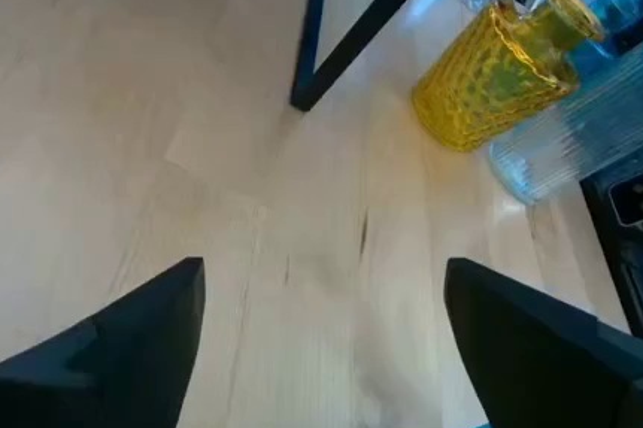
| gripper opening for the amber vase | 6.5 cm |
